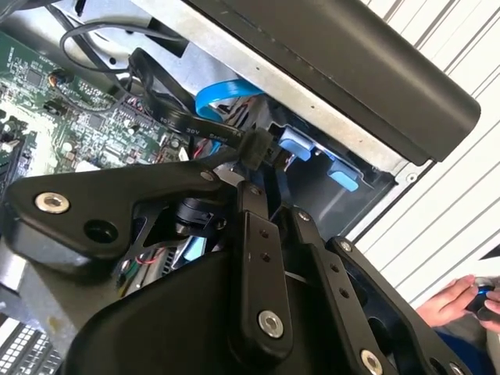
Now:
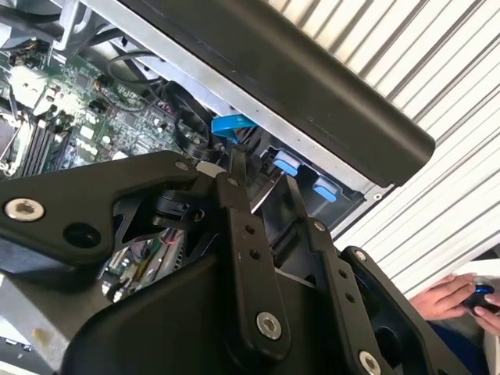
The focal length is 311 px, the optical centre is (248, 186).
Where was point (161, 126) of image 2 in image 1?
[132, 127]
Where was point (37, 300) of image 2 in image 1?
on the gripper
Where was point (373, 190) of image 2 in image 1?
[407, 169]
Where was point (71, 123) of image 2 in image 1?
[24, 131]
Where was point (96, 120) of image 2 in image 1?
[54, 125]
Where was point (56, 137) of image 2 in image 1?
[4, 146]
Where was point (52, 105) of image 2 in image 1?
[0, 110]
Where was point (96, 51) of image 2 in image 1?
[50, 42]
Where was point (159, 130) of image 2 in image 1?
[131, 132]
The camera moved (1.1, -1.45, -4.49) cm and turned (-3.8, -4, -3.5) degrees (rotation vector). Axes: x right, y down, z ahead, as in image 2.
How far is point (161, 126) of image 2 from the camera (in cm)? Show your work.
In image 1: (132, 127)
Lens distortion: small
With the camera's turn undone = (132, 127) rotated by (3.8, 4, 3.5) degrees = (159, 101)
Disparity in y = 101 − 126 = -25 px
Pixels from centre = 101 − 186 = -85 px
Depth = (focal length × move down − pixels from centre × move ahead) / disparity = (311 × (-1.45) − (-85) × (-4.49)) / (-25) = (-450.95 − 381.65) / (-25) = -832.6 / (-25) = 33.3 cm
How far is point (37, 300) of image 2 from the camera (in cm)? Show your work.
In image 1: it moves with the camera, so can't triangulate
Depth by eye ≈ 6.3 cm
